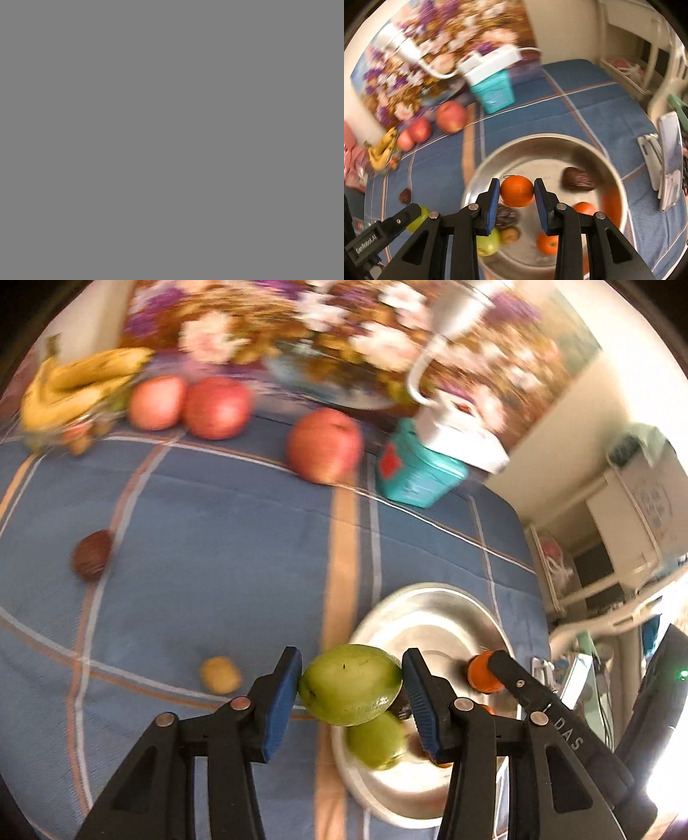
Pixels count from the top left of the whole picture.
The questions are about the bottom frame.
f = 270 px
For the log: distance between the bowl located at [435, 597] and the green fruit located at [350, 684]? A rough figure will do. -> 16 centimetres
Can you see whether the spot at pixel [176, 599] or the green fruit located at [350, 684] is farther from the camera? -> The spot at pixel [176, 599]
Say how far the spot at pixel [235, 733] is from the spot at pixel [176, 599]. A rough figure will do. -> 14 centimetres
